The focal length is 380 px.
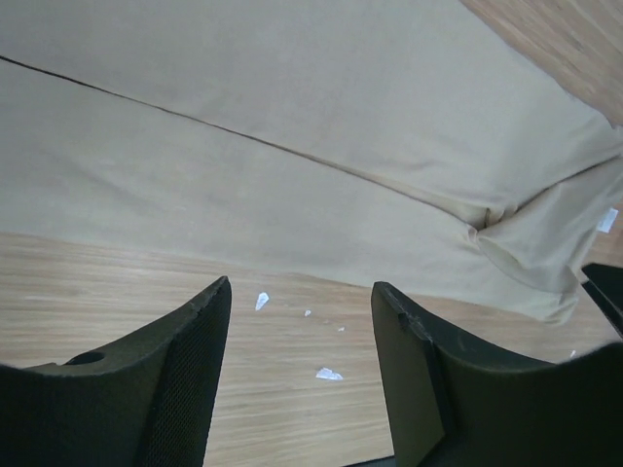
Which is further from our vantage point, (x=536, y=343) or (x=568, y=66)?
(x=536, y=343)

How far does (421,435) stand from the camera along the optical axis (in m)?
0.087

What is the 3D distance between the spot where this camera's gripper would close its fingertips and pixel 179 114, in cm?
13.5

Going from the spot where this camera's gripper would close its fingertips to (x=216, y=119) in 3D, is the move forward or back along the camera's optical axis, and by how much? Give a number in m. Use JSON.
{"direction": "forward", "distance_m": 0.081}

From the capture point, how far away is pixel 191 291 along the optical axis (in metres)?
0.270

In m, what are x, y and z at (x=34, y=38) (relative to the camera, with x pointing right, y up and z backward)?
(-0.131, 0.093, -0.179)

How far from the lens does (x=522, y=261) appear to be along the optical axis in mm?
441

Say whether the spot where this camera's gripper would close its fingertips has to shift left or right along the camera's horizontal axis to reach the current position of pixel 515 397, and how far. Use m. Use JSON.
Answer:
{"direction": "right", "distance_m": 0.031}

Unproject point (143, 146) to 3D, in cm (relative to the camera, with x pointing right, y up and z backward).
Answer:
(-9.7, 5.1, -21.8)

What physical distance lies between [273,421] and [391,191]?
24.4 centimetres

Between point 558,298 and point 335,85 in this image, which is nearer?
point 335,85

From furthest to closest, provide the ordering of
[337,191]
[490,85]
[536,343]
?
[536,343] → [490,85] → [337,191]

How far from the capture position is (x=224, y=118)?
23.2cm

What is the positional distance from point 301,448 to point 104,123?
36.2cm

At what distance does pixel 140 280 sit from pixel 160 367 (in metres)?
0.193

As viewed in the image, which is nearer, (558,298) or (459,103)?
(459,103)

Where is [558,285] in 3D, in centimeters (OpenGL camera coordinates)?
(32.7, -6.6, -50.4)

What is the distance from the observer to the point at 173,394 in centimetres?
8.3

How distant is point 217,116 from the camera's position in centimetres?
22.9

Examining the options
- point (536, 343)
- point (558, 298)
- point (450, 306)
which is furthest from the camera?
point (536, 343)

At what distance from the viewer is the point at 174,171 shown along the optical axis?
232 millimetres

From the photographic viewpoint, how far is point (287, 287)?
30.7cm

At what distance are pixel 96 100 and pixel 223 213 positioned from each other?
0.097 metres

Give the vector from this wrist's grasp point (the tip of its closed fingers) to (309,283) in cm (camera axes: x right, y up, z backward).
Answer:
(0.1, -2.1, -16.6)

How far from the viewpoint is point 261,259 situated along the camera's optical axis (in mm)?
284

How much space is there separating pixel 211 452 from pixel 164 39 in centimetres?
33.5

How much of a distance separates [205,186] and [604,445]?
0.765 feet
